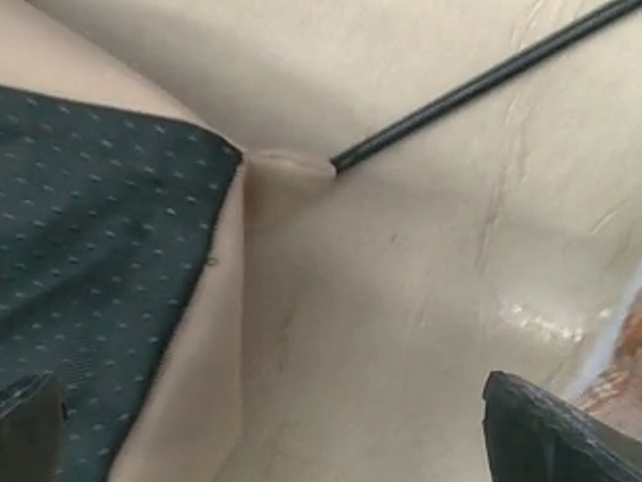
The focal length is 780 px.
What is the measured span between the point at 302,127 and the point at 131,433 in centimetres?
13.8

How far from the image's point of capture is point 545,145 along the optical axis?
0.26 meters

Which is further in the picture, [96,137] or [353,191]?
[353,191]

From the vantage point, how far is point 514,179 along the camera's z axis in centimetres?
26.1

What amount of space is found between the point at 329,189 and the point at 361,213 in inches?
0.58

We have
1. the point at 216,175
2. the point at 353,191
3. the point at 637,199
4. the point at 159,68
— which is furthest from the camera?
the point at 159,68

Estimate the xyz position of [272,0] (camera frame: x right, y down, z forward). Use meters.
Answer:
(-0.019, -0.089, 0.298)

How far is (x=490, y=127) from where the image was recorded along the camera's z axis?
10.43 inches

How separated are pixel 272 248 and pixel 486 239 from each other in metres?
0.08

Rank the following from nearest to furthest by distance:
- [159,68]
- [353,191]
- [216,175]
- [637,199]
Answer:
1. [216,175]
2. [637,199]
3. [353,191]
4. [159,68]

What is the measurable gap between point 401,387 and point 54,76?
0.489ft

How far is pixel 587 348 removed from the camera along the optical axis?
0.811 feet

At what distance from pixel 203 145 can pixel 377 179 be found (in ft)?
0.29

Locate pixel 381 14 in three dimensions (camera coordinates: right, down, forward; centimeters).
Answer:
(2.1, -7.9, 28.2)

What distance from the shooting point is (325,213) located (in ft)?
0.93

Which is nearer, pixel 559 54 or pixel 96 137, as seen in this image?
pixel 96 137

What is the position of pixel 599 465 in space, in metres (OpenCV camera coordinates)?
(0.035, 0.028, 0.098)

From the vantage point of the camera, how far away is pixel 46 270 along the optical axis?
211 millimetres

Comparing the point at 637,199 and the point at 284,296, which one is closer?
the point at 637,199

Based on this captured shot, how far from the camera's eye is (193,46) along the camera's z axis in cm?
30.9

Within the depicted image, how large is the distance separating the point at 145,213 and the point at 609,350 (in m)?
0.12

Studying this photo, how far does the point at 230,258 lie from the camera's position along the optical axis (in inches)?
8.03

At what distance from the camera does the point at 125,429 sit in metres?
0.19
